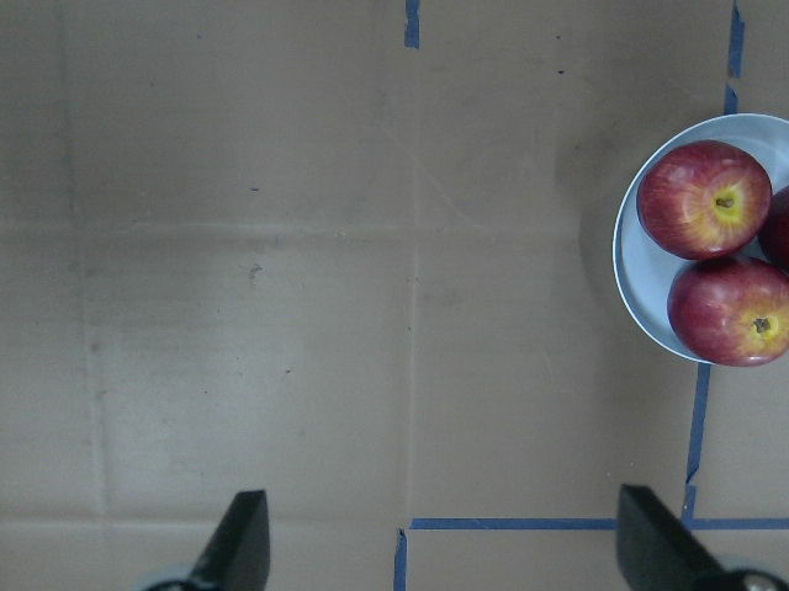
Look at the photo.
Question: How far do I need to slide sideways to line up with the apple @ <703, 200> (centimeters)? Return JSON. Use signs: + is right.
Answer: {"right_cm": 17.9}

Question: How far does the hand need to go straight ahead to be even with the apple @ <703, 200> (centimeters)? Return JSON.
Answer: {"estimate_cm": 21.3}

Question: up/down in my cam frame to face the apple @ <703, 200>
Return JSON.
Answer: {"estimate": "up"}

